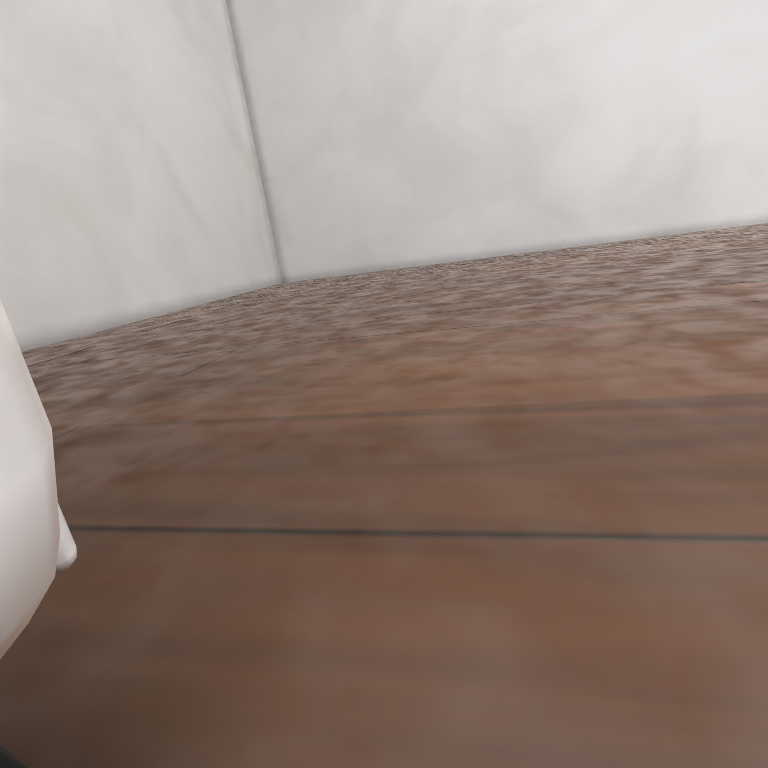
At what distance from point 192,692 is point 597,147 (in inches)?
78.32

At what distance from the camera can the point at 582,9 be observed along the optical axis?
1.502m

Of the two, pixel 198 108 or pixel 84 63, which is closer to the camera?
pixel 84 63

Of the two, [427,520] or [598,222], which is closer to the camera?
[427,520]

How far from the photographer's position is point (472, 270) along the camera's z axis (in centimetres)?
130.5

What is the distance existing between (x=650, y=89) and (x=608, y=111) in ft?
0.471

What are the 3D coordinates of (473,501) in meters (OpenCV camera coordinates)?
(0.038, 0.050, 0.183)

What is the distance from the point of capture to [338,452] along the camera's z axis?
24.5 centimetres

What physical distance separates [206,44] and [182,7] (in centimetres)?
12.8

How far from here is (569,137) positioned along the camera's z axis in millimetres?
1631

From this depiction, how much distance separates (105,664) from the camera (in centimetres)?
12.9

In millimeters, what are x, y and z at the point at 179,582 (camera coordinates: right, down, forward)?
(-76, 73, 159)

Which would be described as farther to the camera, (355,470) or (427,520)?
(355,470)

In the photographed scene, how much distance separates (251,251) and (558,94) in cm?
131.5

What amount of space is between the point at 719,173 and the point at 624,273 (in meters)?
1.242

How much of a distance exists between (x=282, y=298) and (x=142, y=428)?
3.159 feet

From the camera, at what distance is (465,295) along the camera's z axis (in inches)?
31.38

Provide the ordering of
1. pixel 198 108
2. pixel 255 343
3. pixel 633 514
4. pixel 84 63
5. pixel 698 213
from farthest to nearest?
pixel 698 213 > pixel 198 108 > pixel 84 63 > pixel 255 343 > pixel 633 514

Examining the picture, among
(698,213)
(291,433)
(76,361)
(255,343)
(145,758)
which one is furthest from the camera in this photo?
(698,213)

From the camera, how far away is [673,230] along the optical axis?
1664mm

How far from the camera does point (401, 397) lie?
31.8cm

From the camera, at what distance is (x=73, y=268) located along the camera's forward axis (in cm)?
98.4

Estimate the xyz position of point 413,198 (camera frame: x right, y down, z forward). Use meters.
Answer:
(0.124, -0.777, 1.805)
